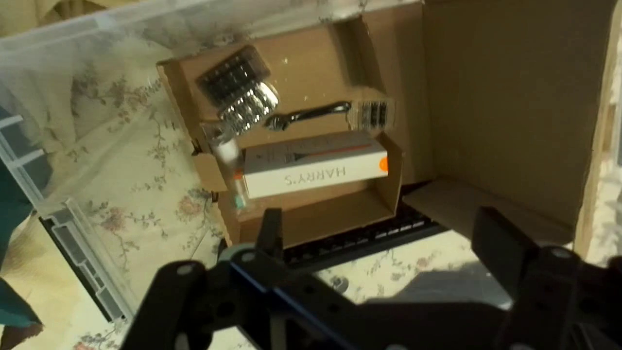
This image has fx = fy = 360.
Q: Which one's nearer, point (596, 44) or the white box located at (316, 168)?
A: point (596, 44)
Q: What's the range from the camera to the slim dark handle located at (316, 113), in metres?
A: 0.539 m
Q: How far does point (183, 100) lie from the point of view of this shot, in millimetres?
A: 453 mm
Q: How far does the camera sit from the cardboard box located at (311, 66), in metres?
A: 0.519 m
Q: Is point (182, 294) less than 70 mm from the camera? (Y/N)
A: N
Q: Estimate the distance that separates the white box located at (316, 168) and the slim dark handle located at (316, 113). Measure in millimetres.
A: 115 mm
